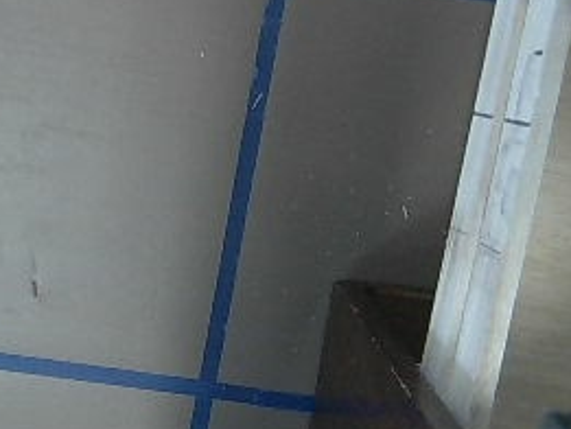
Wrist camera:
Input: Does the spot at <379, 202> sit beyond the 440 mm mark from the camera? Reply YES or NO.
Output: YES
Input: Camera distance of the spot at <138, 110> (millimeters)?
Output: 529 mm
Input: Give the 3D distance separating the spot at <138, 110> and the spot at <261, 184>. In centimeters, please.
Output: 7.6 cm
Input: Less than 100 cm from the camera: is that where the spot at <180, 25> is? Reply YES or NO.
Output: YES
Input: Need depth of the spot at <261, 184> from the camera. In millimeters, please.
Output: 547 mm
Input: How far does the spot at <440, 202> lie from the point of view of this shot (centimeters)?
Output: 56.3 cm
